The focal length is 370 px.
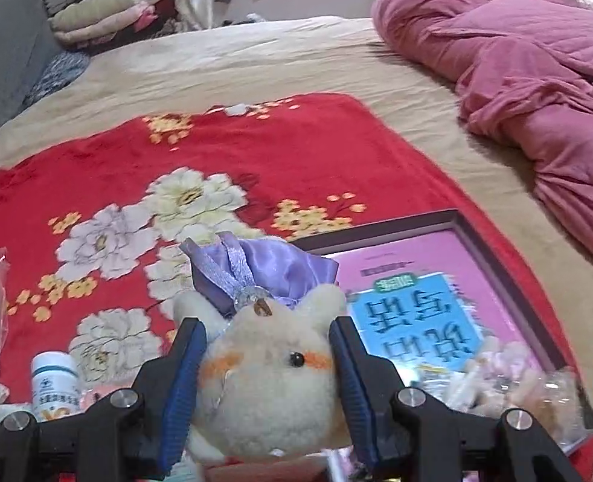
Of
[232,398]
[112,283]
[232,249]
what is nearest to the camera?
[232,398]

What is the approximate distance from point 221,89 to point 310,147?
411mm

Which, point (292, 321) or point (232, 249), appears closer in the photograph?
point (292, 321)

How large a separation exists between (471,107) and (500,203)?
245mm

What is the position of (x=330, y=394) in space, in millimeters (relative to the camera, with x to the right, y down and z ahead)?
(11, 46, 104)

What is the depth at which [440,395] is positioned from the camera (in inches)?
9.55

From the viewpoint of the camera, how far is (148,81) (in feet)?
3.27

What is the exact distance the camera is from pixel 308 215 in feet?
1.57

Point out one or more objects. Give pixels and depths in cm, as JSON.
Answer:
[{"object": "white bottle", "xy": [56, 386], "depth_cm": 26.0}, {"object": "pink box tray", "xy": [467, 274], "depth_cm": 38.1}, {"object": "cream plush toy", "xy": [273, 389], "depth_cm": 9.9}]

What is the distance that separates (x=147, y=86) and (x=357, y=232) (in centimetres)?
86.9

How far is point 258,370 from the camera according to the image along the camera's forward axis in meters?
0.10

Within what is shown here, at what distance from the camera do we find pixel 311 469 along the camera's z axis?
21.2 centimetres

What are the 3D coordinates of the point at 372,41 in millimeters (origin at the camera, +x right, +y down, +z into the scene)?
(287, -719, 1188)

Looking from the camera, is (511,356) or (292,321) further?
(511,356)

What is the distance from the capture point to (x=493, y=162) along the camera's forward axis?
566 mm

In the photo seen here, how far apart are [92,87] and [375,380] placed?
1287mm

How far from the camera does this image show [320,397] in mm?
103

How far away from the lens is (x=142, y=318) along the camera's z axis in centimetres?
35.6
